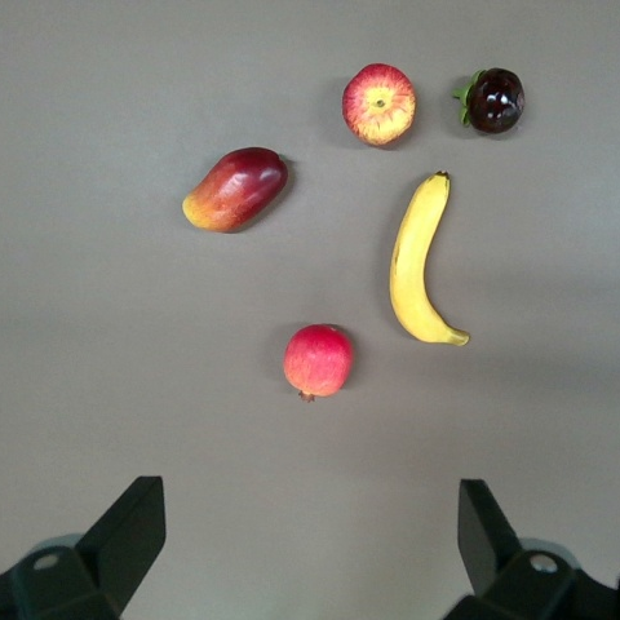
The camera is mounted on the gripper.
Straight-line distance from the fingertips of the gripper to the banana: at most 66 centimeters?
(A) Yes
(B) No
-> A
vertically in the picture, does the apple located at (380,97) go down or up to reach the banana?
(A) down
(B) up
-> A
Right or left — which way should the gripper go to back away from the apple?
(A) right
(B) left
-> B
